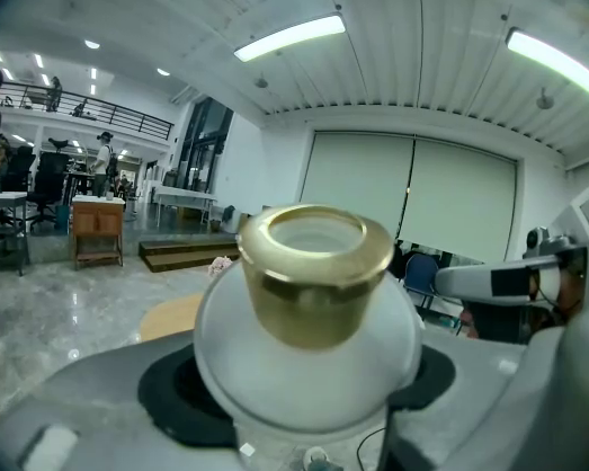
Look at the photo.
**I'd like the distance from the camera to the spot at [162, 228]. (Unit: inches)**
I'd say 97.3 in.

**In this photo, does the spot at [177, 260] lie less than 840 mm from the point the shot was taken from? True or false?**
false

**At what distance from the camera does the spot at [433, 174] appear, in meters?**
Depth: 1.914 m.

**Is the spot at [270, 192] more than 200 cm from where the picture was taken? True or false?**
true

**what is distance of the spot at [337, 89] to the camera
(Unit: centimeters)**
I'd estimate 189.1 cm.

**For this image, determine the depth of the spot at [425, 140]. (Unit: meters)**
Close to 1.918 m.

